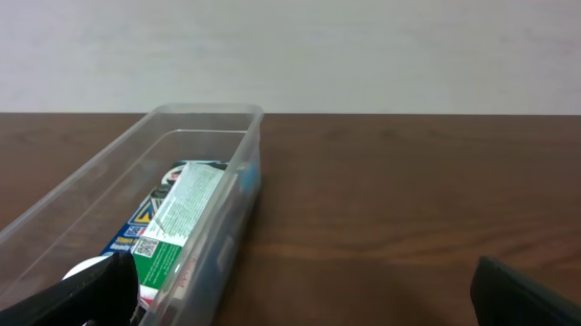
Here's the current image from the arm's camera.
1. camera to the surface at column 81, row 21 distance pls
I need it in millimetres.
~571 millimetres
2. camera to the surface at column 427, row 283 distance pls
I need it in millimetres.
~294 millimetres
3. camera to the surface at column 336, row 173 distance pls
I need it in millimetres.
~450 millimetres
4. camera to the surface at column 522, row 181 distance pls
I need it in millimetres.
~415 millimetres
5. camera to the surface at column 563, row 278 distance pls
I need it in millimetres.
~289 millimetres
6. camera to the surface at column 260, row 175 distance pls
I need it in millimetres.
~427 millimetres
